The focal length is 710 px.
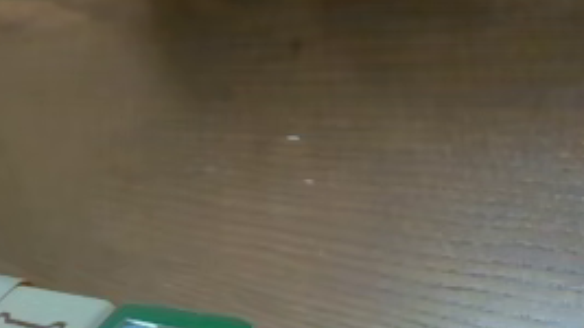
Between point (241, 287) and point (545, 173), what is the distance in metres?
0.125

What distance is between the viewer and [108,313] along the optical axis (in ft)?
0.368

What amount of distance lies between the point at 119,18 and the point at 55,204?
4.02 inches

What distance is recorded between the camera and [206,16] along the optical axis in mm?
296

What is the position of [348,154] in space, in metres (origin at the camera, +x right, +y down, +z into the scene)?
(0.019, -0.003, 0.254)

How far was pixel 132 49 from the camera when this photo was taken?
32.3 cm

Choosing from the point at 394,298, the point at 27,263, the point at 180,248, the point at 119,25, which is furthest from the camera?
the point at 27,263

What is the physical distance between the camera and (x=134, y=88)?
0.322 metres

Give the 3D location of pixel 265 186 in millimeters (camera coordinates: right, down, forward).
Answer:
(-11, 9, 277)

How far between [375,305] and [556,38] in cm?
10.2

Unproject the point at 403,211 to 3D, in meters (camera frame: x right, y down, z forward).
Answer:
(0.037, 0.016, 0.241)

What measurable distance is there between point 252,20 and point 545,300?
0.485 feet

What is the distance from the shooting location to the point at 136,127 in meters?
0.321

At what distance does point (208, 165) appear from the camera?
29.4 centimetres

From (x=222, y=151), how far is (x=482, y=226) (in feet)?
0.366

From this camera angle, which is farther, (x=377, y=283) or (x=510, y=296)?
(x=377, y=283)

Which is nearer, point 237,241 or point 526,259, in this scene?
point 526,259

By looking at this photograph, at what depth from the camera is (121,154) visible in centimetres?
32.7

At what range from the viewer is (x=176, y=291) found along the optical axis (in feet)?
1.003

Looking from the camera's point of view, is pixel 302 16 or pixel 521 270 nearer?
pixel 521 270

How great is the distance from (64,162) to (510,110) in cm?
22.5

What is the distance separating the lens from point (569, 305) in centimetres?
20.9

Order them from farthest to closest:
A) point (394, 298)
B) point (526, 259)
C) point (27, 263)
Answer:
point (27, 263), point (394, 298), point (526, 259)
